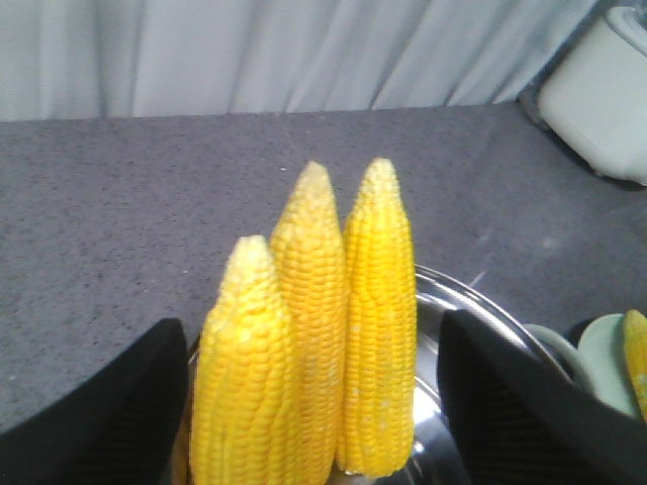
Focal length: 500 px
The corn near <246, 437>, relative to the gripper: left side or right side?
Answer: Left
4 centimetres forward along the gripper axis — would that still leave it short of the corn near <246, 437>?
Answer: Yes
